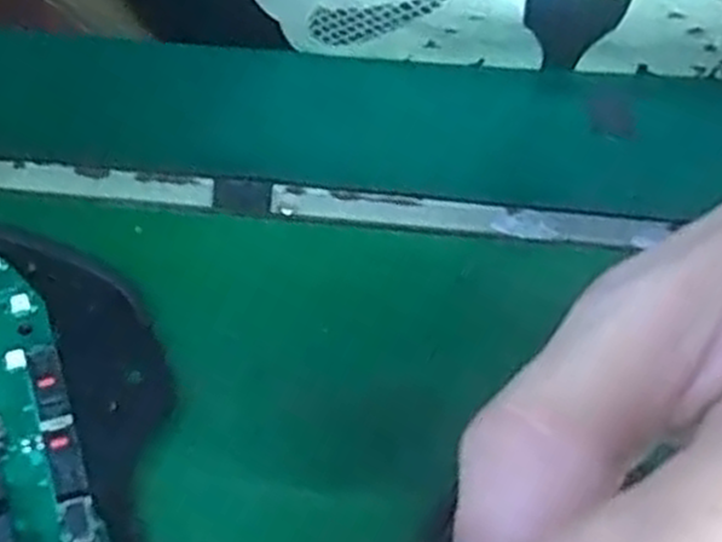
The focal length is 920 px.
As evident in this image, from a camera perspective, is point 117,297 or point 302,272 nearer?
point 117,297

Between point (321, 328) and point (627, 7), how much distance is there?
96 millimetres

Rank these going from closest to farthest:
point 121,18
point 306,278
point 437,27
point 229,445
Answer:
point 229,445
point 306,278
point 437,27
point 121,18

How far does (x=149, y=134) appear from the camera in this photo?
21.8cm

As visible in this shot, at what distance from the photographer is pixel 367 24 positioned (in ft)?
0.76

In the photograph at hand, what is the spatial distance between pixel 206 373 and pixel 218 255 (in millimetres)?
34

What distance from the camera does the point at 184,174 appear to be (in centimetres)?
21.3

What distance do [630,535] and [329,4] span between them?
17.0 cm

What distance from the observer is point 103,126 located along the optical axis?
0.22 metres

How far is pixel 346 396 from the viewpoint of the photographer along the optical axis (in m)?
0.18

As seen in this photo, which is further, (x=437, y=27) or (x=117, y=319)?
(x=437, y=27)

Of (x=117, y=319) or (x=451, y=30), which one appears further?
(x=451, y=30)

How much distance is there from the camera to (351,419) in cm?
17.9

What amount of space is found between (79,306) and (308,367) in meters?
0.05

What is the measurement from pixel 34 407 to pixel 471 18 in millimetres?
132

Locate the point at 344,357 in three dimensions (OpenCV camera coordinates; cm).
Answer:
(-0.4, 1.8, 19.1)

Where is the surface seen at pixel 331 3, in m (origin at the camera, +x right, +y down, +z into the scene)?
(-0.008, -0.064, 0.225)

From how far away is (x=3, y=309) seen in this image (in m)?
0.17

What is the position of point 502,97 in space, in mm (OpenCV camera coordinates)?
(35, -45, 251)

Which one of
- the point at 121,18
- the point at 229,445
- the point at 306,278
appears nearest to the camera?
the point at 229,445

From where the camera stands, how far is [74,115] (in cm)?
21.6

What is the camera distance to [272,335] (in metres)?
0.19

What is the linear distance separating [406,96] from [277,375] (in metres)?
0.10
